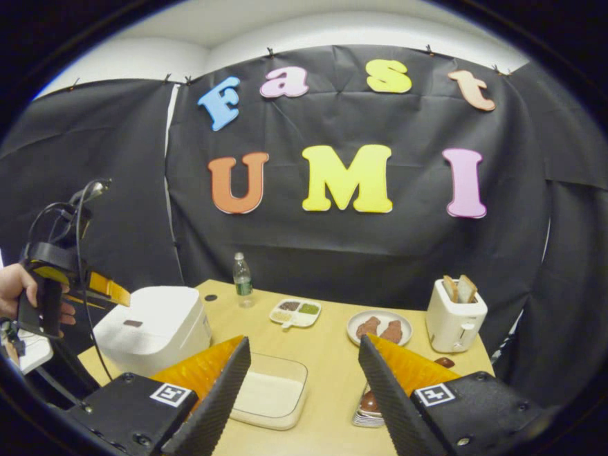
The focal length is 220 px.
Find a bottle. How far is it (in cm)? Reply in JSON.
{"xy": [241, 268], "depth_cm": 77.3}
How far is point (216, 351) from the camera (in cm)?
11.7
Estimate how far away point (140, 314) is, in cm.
40.4
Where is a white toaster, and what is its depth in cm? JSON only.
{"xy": [454, 319], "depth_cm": 44.5}
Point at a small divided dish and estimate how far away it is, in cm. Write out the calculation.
Pixel: (297, 312)
Edges: (270, 313), (319, 313)
Span in the image = 319 - 270 = 49 px
Actual span ≈ 17.5 cm
Distance from the camera = focal length * actual span / span in the image = 220 * 17.5 / 49 = 78.6 cm
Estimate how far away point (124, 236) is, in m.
0.880
